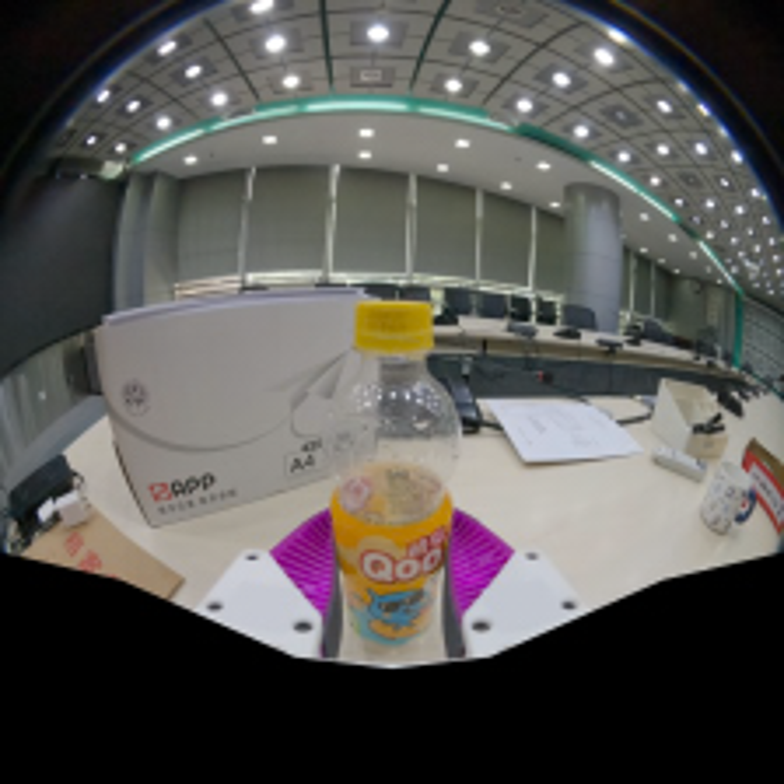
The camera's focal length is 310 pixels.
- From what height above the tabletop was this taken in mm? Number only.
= 234
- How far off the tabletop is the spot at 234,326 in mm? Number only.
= 201
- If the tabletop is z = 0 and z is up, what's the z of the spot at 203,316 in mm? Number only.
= 213
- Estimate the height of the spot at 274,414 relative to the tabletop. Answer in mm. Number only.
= 105
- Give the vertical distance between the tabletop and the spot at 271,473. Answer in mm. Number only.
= 34
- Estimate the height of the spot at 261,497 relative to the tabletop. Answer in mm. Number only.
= 0
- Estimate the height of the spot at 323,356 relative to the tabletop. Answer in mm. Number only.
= 159
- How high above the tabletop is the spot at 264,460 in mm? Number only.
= 53
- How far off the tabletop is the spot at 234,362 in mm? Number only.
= 167
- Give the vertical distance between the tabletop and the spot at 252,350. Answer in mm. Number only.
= 176
